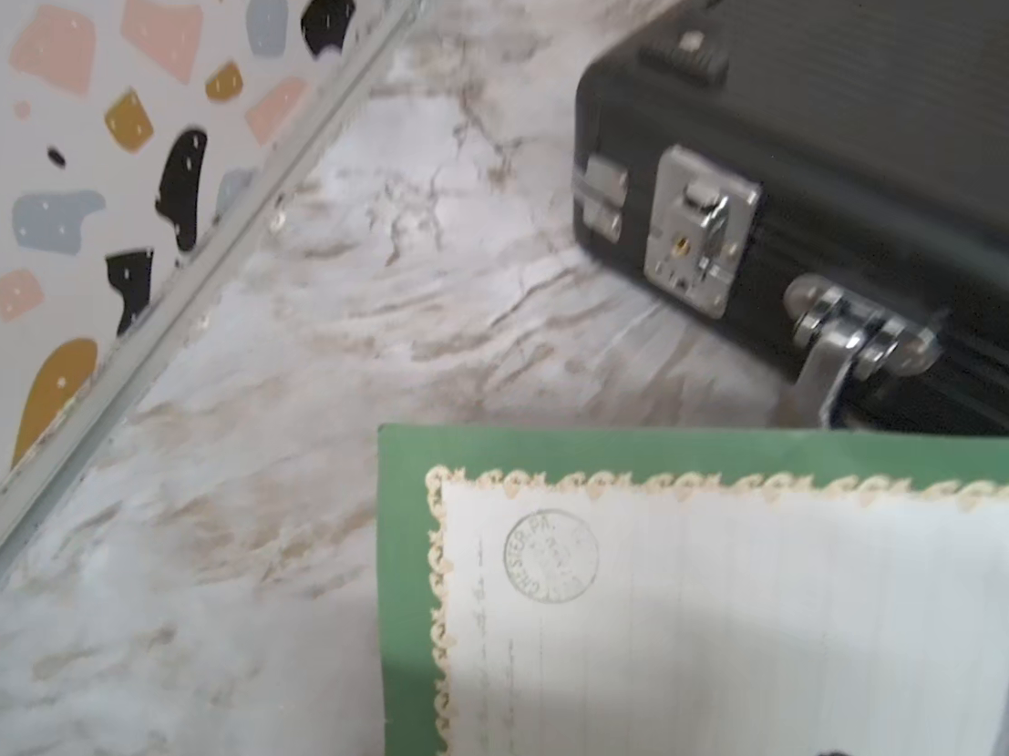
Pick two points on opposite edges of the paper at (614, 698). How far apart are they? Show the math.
True size ~ 11.4 cm
Edges: (386, 694), (1003, 706)
Size in the image = sqrt((1003 - 386)**2 + (706 - 694)**2) = 617 px
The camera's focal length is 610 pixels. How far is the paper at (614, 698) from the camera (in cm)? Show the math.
Distance from the camera = focal length * true size / size in the image = 610 * 11.4 / 617 = 11.3 cm
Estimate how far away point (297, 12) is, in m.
0.360
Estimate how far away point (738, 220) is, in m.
0.145
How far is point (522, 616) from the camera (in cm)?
11.7
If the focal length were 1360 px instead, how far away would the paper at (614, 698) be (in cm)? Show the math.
Distance from the camera = focal length * true size / size in the image = 1360 * 11.4 / 617 = 25.1 cm
